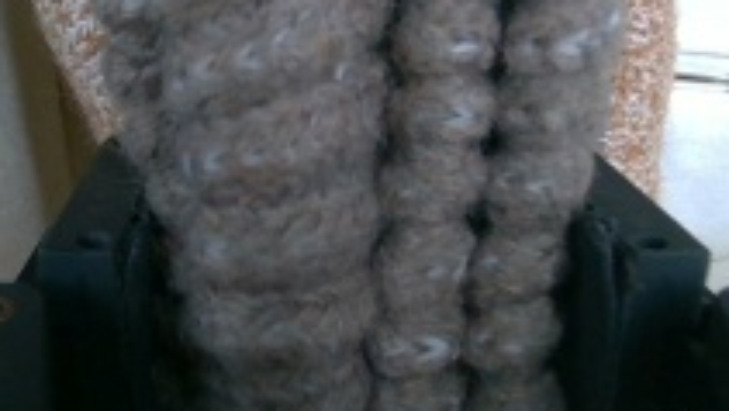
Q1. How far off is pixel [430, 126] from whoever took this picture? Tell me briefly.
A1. Pixel [430, 126] sits 7.8 centimeters from the camera.

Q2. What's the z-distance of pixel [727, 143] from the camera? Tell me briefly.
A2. Relative to the camera, pixel [727, 143] sits at a depth of 23.0 centimeters.

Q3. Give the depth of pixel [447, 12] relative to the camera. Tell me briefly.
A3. Pixel [447, 12] lies at roughly 7.5 centimeters from the camera.

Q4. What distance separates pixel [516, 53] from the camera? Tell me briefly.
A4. Looking through the camera, pixel [516, 53] is about 7.7 centimeters away.

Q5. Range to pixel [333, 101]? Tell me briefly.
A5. The camera is separated from pixel [333, 101] by 7.6 centimeters.

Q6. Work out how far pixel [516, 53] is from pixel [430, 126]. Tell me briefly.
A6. Going straight from pixel [516, 53] to pixel [430, 126] covers 1.1 centimeters.

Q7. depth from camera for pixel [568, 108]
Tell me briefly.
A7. Along the camera's viewing axis, pixel [568, 108] is 7.9 centimeters out.

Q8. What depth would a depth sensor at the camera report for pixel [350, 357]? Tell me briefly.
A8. Measured from the camera, pixel [350, 357] is 8.1 centimeters away.

